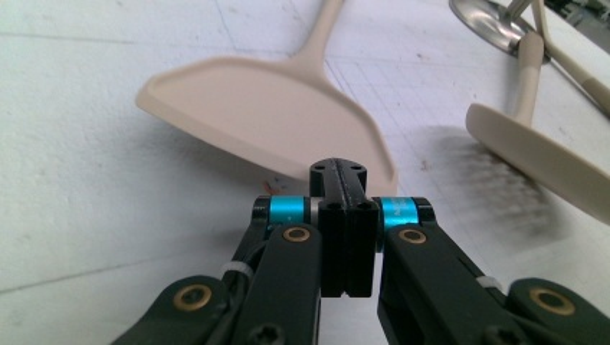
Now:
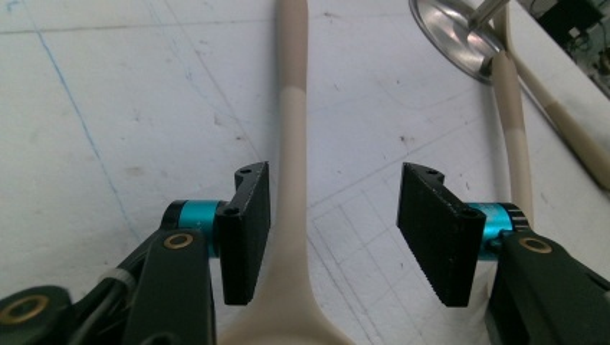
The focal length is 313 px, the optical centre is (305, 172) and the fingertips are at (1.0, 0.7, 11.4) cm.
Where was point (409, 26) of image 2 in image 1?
[445, 12]
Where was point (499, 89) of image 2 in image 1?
[522, 51]
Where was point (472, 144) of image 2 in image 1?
[488, 79]
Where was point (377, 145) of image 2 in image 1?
[396, 52]
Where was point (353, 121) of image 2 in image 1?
[379, 36]
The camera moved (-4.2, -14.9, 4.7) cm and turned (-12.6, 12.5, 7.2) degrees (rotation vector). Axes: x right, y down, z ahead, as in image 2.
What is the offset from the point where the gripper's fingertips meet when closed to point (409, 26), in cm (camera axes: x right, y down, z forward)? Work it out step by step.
Same point in image 1: (445, 12)
Lens distortion: small
With the camera's turn undone = (445, 12) rotated by (12.6, -12.5, -7.2) degrees = (357, -86)
Disparity in y = -86 - 26 = -112 px
Pixels from centre = -86 - 172 = -258 px
Depth = (focal length * move down - pixels from centre * move ahead) / disparity = (313 * (-14.9) - (-258) * 4.7) / (-112) = (-4663.7 - (-1212.6)) / (-112) = -3451.1 / (-112) = 30.8 cm
Right of the camera = (x - centre x) * depth / focal length = (409 - 305) * 30.8 / 313 = 10.2 cm
Down from the camera = (y - centre y) * depth / focal length = (26 - 172) * 30.8 / 313 = -14.4 cm
Offset = (right, down, depth) - fingertips = (10.2, -14.4, 30.8) - (1.0, 0.7, 11.4) = (9.2, -15.1, 19.4) cm
Would closing now pinch that exact spot? no
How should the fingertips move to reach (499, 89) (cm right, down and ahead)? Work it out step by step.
Same point in image 1: (522, 51)
Lens distortion: small
With the camera's turn undone = (522, 51) rotated by (12.6, -12.5, -7.2) degrees = (431, -40)
Disparity in y = -40 - 89 = -129 px
Pixels from centre = -40 - 172 = -212 px
Depth = (focal length * move down - pixels from centre * move ahead) / disparity = (313 * (-14.9) - (-212) * 4.7) / (-129) = (-4663.7 - (-996.4)) / (-129) = -3667.3 / (-129) = 28.4 cm
Right of the camera ≈ 17.8 cm
Down from the camera ≈ -7.6 cm
Offset = (right, down, depth) - fingertips = (17.8, -7.6, 28.4) - (1.0, 0.7, 11.4) = (16.8, -8.3, 17.0) cm
Would closing now pinch that exact spot? no
